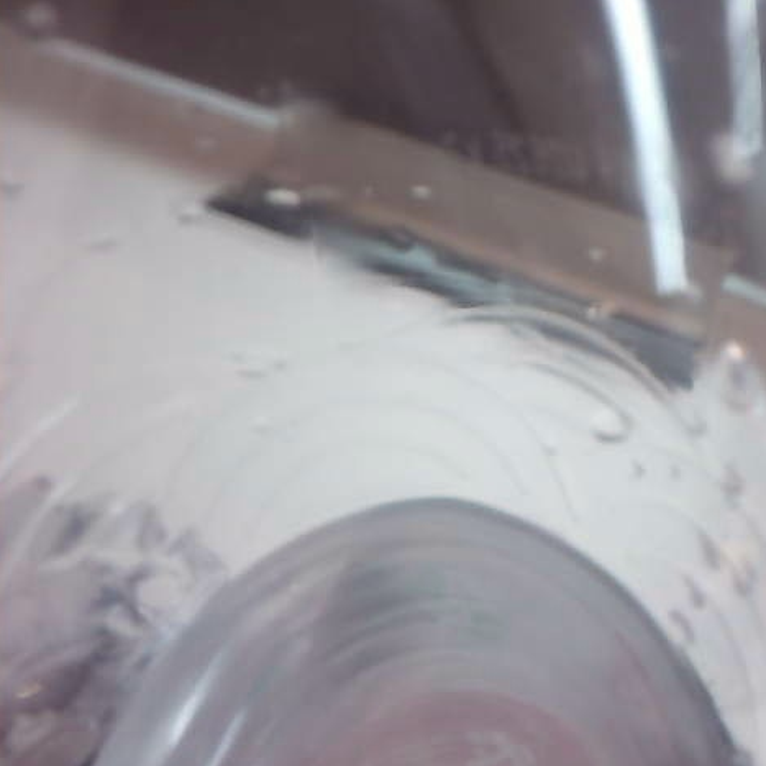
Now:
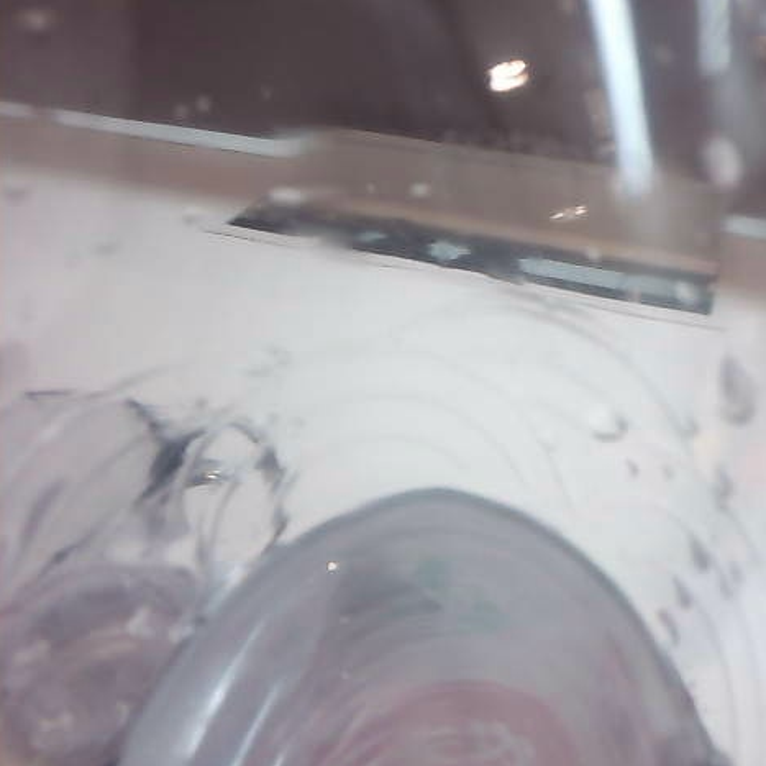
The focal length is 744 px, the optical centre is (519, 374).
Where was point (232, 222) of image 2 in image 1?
[207, 206]
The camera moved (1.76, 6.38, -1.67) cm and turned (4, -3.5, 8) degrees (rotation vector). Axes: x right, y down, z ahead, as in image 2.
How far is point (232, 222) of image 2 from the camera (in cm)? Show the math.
In image 1: (207, 206)
Lens distortion: small
With the camera's turn undone = (207, 206) rotated by (-4, 3.5, -8) degrees = (246, 303)
Disparity in y = 303 − 222 = 81 px
Pixels from centre = 303 − 374 = -71 px
Depth = (focal length × move down − pixels from centre × move ahead) ÷ disparity = (744 × 6.38 − (-71) × (-1.67)) ÷ 81 = (4746.72 − 118.57) ÷ 81 = 4628.15 ÷ 81 = 57.1 cm
